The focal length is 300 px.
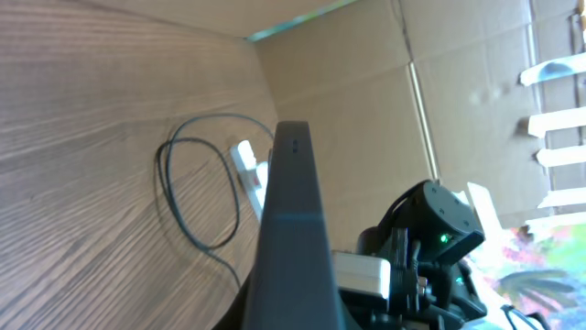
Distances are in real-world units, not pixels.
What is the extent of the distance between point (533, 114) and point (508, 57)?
0.577 feet

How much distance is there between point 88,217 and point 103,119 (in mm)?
121

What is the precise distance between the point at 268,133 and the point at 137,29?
46.4cm

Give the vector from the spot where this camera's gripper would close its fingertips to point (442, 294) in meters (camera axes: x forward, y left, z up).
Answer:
(0.177, -0.138, -0.085)

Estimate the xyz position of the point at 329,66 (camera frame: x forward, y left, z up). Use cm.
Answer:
(90.5, -10.7, 30.1)

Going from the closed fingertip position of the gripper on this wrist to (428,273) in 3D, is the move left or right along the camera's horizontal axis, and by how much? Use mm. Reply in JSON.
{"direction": "right", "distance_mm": 127}

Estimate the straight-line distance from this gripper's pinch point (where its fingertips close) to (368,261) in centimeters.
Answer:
11.2

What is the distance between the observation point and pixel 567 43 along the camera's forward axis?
76.0cm

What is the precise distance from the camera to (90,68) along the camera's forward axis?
1.173 ft

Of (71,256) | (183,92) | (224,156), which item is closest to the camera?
(71,256)

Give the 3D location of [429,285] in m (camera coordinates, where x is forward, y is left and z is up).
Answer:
(0.277, -0.127, -0.112)

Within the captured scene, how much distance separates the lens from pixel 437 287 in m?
0.276

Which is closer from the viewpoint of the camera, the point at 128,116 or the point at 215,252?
the point at 128,116

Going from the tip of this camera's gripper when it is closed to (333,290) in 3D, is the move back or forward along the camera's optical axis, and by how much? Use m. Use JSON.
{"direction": "back", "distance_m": 0.033}

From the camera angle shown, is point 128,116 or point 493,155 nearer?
point 128,116

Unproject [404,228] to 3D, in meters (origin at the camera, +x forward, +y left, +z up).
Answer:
(0.265, -0.098, -0.056)

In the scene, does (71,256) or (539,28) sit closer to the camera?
(71,256)

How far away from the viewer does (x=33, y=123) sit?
0.930 feet

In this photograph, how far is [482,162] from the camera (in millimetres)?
890

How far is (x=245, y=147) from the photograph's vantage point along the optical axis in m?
0.652

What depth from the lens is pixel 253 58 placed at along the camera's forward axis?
0.906 m

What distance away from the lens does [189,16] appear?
54.9 cm

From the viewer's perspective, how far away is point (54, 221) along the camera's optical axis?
27.9cm

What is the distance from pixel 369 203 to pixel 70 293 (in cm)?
87.2

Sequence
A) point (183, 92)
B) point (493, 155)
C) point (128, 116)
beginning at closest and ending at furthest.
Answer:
point (128, 116), point (183, 92), point (493, 155)

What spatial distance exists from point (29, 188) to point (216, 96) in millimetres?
408

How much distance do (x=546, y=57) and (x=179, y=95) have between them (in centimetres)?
91.9
